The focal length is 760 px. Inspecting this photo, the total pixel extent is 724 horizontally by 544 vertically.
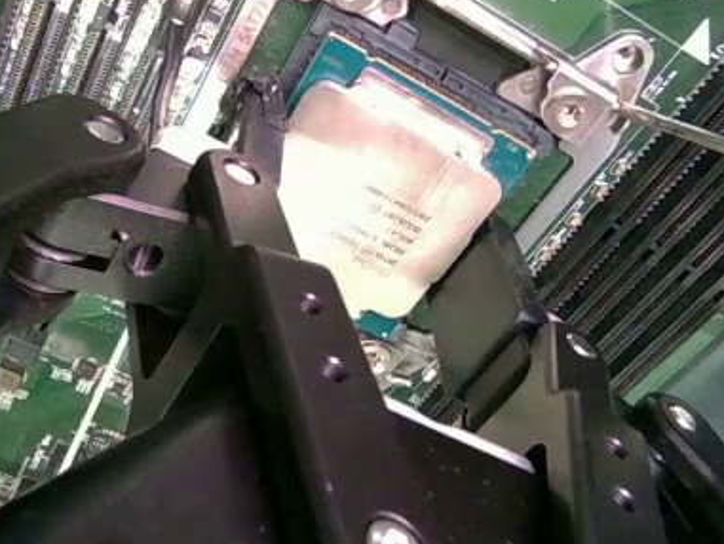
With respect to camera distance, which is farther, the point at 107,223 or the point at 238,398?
the point at 107,223

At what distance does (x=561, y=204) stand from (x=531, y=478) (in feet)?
0.255

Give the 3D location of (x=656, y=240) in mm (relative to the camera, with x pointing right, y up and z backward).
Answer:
(62, 7, -162)

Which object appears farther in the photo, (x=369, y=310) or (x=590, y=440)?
(x=369, y=310)

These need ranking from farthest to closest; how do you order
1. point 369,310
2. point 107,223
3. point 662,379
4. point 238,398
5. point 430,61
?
point 662,379
point 369,310
point 430,61
point 107,223
point 238,398

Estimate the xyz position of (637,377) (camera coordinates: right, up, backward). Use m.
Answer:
(0.065, -0.025, -0.183)

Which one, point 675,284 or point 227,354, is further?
point 675,284

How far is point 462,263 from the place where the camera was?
150mm

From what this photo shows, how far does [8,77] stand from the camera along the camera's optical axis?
13.7 cm

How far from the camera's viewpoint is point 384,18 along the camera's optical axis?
0.132 meters

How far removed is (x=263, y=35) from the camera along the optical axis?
0.136m

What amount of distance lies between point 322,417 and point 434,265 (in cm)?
8.2

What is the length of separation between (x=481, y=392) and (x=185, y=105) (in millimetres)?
77

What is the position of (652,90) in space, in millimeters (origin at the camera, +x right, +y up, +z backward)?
(55, 35, -145)

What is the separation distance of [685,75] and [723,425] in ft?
0.255

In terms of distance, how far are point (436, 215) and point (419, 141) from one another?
0.051ft

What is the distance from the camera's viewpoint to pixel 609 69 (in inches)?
5.56

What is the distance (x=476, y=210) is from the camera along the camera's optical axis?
143mm

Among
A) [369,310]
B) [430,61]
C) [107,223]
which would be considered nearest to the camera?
[107,223]

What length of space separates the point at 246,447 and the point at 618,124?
0.343 feet

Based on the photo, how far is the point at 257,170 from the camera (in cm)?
11.3

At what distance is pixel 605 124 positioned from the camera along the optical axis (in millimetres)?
146

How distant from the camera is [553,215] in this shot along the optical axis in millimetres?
159
